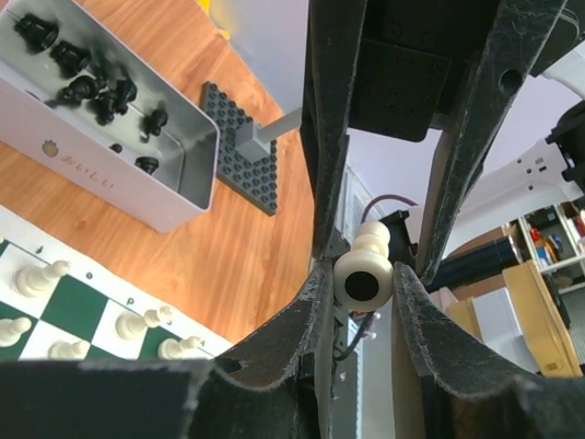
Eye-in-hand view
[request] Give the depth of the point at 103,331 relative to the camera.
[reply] 13.9 in
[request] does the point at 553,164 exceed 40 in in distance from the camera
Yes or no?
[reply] no
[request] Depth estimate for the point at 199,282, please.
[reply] 17.8 in
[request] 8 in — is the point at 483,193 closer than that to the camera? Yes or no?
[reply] no
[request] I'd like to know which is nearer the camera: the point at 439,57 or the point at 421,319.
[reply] the point at 421,319
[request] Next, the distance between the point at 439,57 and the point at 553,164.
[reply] 13.9 in
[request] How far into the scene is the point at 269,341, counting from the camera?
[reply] 3.4 in
